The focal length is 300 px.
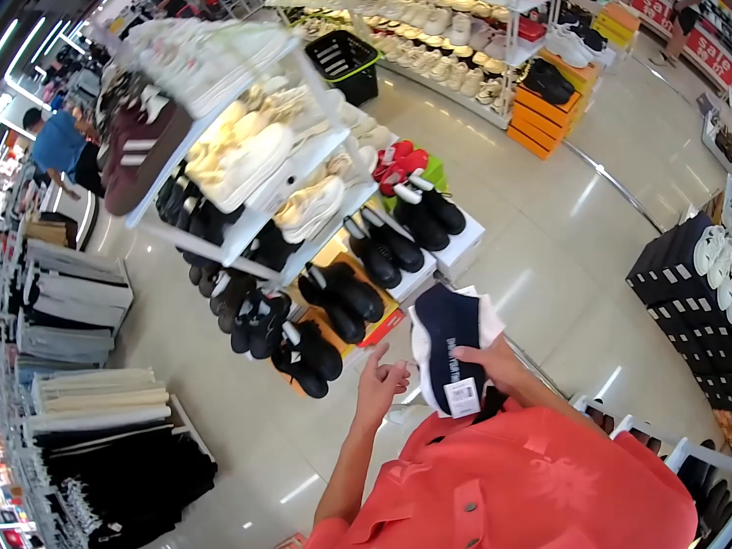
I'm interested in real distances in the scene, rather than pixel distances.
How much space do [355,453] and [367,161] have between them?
0.935 metres

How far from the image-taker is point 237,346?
100.3cm

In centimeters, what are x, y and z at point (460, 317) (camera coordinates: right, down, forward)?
(13.9, 6.4, 43.0)

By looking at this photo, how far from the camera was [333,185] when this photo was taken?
93.4 centimetres

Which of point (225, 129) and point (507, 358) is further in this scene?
point (225, 129)

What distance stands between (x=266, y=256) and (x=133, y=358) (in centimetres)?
171.3

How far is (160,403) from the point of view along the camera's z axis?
59.87 inches

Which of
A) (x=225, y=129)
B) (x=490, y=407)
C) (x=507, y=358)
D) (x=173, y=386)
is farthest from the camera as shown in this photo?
(x=173, y=386)

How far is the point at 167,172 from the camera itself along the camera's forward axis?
46.0 cm

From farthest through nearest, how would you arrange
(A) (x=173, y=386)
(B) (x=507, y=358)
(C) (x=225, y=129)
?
(A) (x=173, y=386) > (C) (x=225, y=129) > (B) (x=507, y=358)

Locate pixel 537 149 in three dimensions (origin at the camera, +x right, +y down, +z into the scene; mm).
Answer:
(959, -722, 1412)

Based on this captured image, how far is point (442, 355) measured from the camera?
0.427 meters

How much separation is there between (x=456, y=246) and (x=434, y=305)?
0.688m

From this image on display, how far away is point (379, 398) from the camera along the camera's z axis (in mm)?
441

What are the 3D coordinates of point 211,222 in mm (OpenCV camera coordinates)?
(-417, -142, 734)

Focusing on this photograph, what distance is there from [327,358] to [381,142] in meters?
0.863

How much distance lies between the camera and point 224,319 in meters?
1.062

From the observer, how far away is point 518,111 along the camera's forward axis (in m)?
1.272

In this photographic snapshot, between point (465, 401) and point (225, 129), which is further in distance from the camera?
point (225, 129)

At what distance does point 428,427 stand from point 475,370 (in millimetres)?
170

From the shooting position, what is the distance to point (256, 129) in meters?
0.686

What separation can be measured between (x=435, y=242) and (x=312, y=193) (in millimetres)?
456
